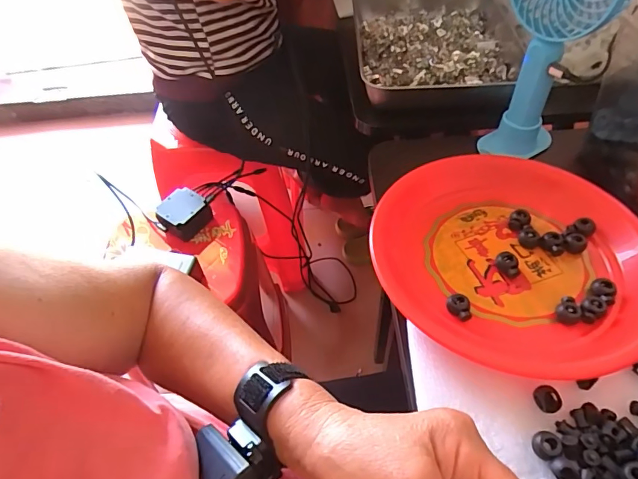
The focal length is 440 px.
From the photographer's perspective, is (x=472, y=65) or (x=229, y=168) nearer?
(x=472, y=65)

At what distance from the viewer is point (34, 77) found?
1.830 metres

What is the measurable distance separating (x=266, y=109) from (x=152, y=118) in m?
1.100

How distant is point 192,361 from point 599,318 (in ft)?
1.018

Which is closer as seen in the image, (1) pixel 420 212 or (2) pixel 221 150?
(1) pixel 420 212

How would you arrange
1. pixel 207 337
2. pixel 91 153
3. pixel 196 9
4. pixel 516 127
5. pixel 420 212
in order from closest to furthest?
pixel 207 337 → pixel 420 212 → pixel 516 127 → pixel 196 9 → pixel 91 153

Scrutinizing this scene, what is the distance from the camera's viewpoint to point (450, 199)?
1.417 ft

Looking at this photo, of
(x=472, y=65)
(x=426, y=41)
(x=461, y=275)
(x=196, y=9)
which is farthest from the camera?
(x=196, y=9)

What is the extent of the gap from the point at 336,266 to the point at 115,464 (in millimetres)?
1023

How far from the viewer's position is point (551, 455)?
27.9 centimetres

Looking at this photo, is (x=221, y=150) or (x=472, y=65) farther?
(x=221, y=150)

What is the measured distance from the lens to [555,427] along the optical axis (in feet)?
0.965

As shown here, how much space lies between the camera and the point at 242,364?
309mm

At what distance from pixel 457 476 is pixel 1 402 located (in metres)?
0.220

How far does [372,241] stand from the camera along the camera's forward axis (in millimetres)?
373

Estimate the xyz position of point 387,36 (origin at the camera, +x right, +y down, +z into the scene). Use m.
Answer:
(0.094, -0.280, 0.605)

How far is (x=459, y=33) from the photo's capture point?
2.043 feet

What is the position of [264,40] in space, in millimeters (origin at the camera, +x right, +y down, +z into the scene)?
(-99, -361, 798)

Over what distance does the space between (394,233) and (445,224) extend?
58 mm

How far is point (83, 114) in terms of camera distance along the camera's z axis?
1733 mm

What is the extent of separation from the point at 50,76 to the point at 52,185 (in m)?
0.454

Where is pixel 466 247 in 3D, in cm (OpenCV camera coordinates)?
(13.2, 0.7, 39.3)

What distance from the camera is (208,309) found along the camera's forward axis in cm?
35.8
